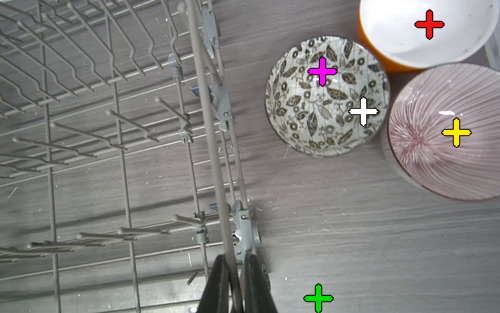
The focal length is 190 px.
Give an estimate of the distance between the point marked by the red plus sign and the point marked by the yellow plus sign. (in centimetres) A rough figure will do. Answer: 12
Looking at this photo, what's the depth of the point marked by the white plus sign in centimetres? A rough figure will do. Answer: 21
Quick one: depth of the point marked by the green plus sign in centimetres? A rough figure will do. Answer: 22
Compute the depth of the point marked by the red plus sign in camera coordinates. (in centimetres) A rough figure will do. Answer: 22
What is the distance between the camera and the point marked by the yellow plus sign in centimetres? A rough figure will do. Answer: 21
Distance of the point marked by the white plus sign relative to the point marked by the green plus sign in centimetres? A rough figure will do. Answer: 20
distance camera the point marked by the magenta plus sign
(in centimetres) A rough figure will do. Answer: 23
